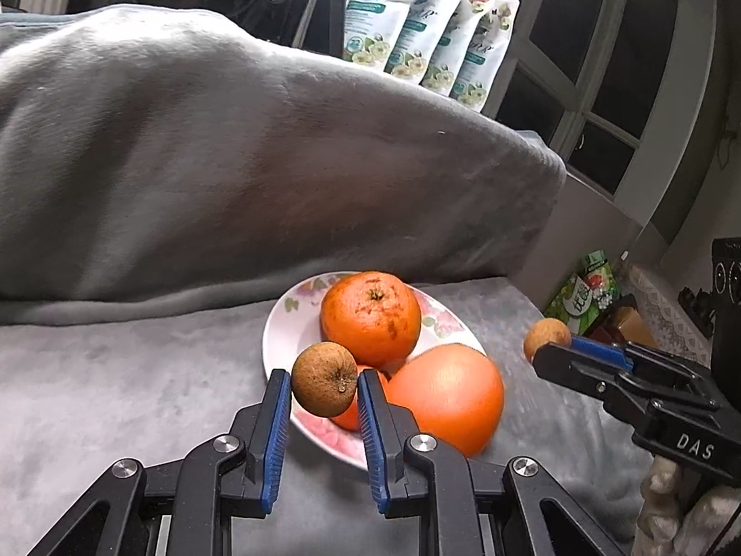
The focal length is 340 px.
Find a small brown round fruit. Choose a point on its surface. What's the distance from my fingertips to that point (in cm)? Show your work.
Where the fingertips would meet: pixel (324, 380), depth ≈ 13.1 cm
Small brown round fruit: pixel (324, 379), depth ≈ 11.3 cm
Forward = object depth − fingertip depth = 11.3 − 13.1 = -1.8 cm
Right of the fingertips ≈ 0.0 cm
Down from the fingertips ≈ -0.5 cm
Distance = √(forward² + right² + down²) = √((-1.8)² + 0.0² + (-0.5)²) = 1.9 cm
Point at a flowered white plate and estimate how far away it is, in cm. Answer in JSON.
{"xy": [283, 320], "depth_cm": 23.4}
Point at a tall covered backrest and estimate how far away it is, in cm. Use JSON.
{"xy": [166, 157], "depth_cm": 17.7}
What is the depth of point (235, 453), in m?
0.075
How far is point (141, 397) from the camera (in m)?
0.182
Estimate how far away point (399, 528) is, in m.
0.161
